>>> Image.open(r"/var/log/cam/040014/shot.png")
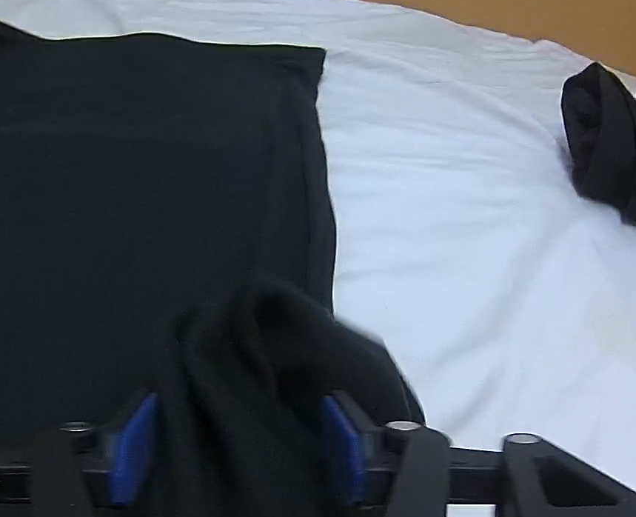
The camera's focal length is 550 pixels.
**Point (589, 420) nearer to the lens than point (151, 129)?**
yes

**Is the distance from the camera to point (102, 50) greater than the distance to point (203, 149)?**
yes

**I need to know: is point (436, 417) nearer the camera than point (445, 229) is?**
yes

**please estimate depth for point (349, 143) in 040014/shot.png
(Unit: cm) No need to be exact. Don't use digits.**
fifty-one centimetres

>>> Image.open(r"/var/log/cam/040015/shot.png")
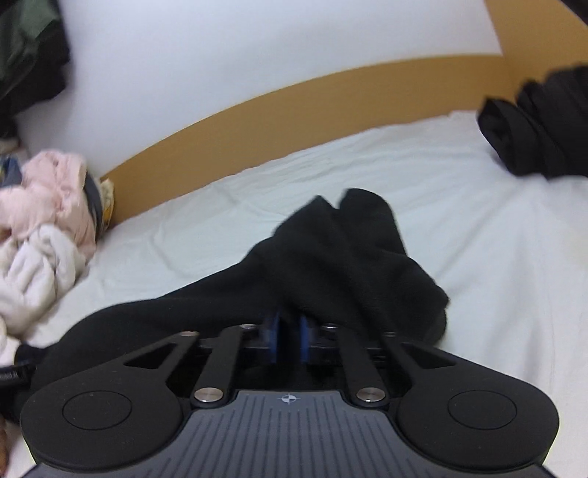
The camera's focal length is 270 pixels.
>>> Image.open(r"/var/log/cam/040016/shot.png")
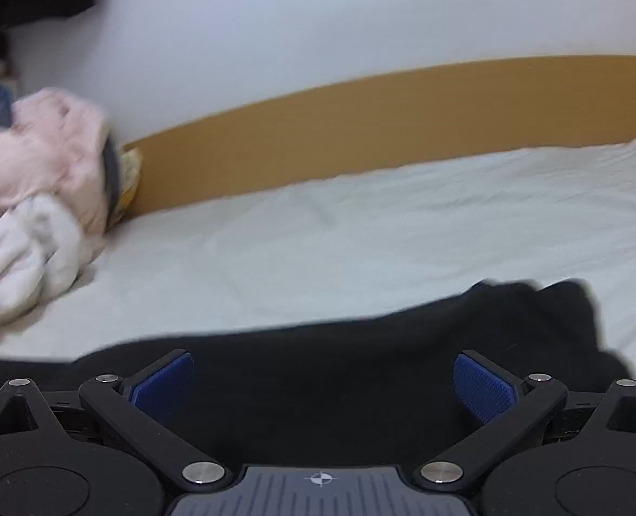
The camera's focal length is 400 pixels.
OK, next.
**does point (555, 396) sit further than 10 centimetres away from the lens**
no

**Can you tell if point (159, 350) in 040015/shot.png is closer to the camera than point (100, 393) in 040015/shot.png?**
no

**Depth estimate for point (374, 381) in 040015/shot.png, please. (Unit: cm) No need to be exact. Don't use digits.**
six centimetres

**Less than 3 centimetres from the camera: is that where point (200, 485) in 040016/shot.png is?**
no

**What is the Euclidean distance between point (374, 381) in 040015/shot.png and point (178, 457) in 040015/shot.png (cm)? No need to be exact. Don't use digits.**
five centimetres

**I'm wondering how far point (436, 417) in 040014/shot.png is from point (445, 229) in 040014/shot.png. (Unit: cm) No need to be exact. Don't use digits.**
eighteen centimetres

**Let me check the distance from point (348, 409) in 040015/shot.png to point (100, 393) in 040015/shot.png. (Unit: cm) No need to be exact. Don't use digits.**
six centimetres

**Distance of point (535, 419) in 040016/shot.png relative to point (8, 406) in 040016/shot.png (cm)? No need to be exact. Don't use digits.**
eleven centimetres

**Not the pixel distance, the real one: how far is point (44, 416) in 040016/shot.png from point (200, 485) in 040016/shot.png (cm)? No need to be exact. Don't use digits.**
four centimetres

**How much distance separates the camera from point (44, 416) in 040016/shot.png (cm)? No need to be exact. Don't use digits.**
six centimetres

